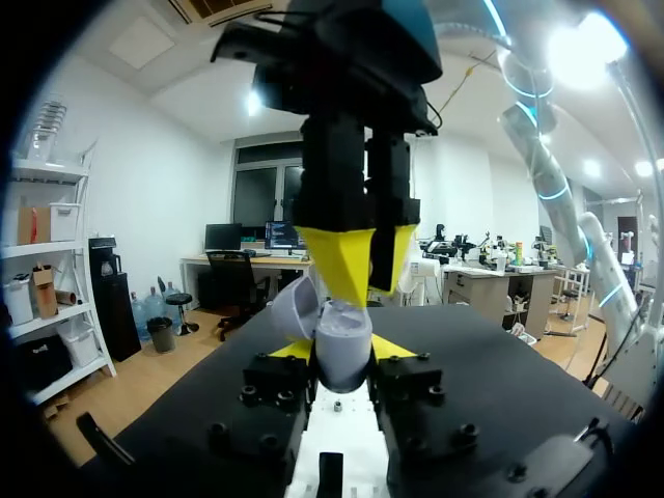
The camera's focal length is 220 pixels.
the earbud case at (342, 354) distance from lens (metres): 0.085
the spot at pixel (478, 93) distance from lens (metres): 1.505
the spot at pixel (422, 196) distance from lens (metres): 2.704
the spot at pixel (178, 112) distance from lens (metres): 1.611
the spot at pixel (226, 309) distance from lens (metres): 2.542
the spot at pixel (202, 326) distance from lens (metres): 1.944
